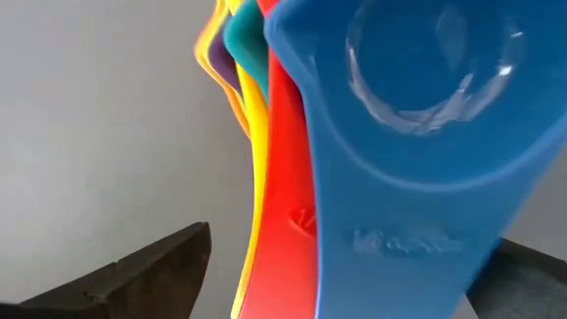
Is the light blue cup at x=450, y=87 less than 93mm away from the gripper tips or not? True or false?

true

